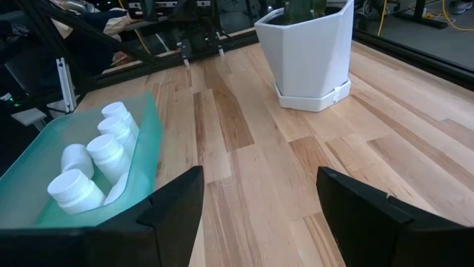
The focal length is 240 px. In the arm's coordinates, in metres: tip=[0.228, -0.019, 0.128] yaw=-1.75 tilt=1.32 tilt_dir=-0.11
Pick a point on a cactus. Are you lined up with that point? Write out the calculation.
Cactus: at (305, 14)
Spot straight below the gripper: below the image
Error right in the image: about 0.080 m
Error up in the image: about 0.291 m
Image right, in the arm's axes = (cos(yaw), sin(yaw)) = (cos(-1.75), sin(-1.75)) = (-0.178, -0.984)
Image up, in the arm's axes = (-sin(yaw), cos(yaw)) = (0.984, -0.178)
Move = error right * image right + error up * image up = 0.080 * (-0.178, -0.984) + 0.291 * (0.984, -0.178) = (0.272, -0.131) m
New position = tip + move = (0.228, -0.019) + (0.272, -0.131) = (0.500, -0.150) m
Distance to move = sqrt(0.272^2 + (-0.131)^2) = 0.302 m
Lined up (within 0.02 m)? 0.302 >= 0.02, so no
